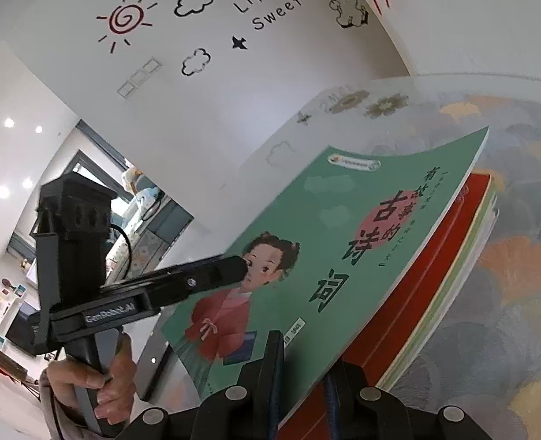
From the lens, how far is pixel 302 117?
0.57m

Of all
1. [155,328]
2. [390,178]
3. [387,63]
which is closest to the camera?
[390,178]

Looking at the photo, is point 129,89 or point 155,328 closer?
point 155,328

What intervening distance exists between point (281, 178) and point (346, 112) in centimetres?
17.7

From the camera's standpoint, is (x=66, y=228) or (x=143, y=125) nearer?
(x=66, y=228)

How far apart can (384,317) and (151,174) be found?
135.8 cm

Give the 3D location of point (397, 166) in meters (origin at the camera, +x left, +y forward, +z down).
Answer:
(-0.081, 0.161, -0.037)

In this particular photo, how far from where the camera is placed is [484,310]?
0.363ft

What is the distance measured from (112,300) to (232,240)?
0.25m

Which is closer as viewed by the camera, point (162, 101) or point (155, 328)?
point (155, 328)

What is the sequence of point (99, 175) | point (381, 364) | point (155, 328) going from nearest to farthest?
point (381, 364)
point (155, 328)
point (99, 175)

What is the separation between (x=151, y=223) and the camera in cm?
145.7

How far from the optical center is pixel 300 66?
1.45 meters

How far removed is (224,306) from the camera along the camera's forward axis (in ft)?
0.61

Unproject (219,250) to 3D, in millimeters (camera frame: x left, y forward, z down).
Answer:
(73, 380, 41)

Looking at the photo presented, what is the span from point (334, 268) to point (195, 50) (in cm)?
148.3

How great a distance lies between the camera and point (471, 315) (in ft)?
0.37

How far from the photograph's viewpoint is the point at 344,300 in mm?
113

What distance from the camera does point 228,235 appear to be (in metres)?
0.39

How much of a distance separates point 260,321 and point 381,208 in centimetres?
9.5

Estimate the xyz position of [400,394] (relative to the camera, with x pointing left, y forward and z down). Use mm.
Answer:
(-70, 112, 92)

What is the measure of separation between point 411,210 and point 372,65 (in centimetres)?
201.0

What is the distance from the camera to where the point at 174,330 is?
0.21 metres
